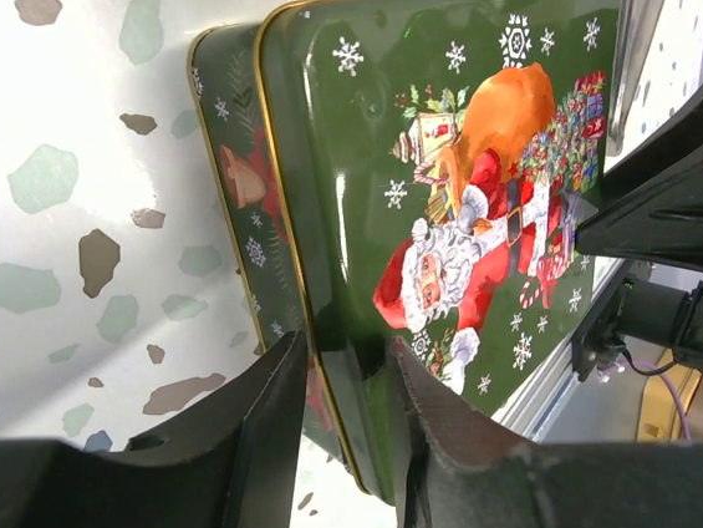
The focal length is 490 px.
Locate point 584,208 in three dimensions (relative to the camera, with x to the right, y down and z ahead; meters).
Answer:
(0.109, -0.026, 0.221)

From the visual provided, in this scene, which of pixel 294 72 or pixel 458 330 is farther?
pixel 458 330

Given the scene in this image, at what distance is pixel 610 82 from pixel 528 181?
73 millimetres

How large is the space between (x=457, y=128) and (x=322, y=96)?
0.051 metres

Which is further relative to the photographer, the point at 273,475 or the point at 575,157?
the point at 575,157

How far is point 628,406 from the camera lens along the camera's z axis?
734 mm

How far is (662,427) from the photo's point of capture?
0.783 meters

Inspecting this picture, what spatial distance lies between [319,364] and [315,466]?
0.370 ft

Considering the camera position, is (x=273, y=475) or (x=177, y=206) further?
(x=177, y=206)

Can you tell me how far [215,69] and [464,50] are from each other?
71 millimetres

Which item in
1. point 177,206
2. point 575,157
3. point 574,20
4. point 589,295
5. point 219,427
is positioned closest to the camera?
point 219,427

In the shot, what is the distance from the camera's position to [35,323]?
13.6 cm

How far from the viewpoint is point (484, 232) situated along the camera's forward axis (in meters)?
0.169

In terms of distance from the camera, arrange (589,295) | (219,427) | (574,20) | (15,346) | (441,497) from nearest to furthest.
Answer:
(441,497), (219,427), (15,346), (574,20), (589,295)

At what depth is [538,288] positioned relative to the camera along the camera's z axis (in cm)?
20.8

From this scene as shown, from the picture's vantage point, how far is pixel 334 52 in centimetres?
11.2

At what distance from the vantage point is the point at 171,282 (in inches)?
6.32

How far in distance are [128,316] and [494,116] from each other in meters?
0.134

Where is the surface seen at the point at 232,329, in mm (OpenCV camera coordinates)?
(-44, 24, 183)

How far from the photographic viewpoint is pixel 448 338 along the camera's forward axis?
167 mm

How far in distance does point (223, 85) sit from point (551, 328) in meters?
0.180

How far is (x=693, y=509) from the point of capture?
0.097 feet

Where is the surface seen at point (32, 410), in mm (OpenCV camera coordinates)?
(-91, 42, 142)
